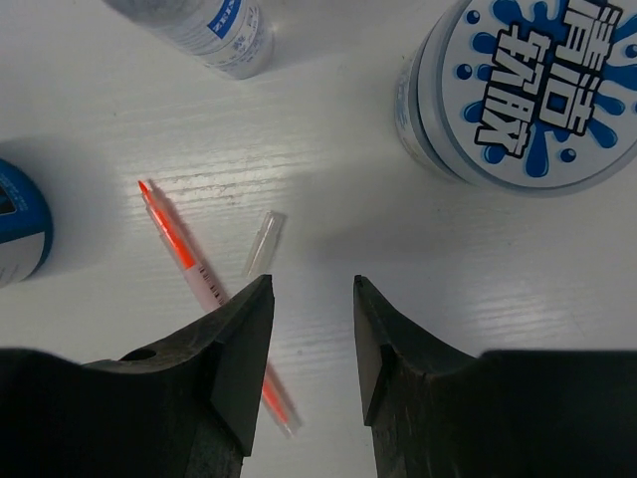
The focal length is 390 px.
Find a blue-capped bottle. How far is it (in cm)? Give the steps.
Location: (25, 214)
Edge pixels: (26, 175), (26, 277)
Apparent size = 277 - 175 = 102 px
True size ~ 4.7 cm
Distance = focal length * true size / apparent size = 390 * 4.7 / 102 = 18.0 cm
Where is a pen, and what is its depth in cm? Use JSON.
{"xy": [209, 293], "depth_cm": 18.8}
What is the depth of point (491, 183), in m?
0.11
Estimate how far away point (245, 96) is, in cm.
17.1
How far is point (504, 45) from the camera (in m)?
0.10
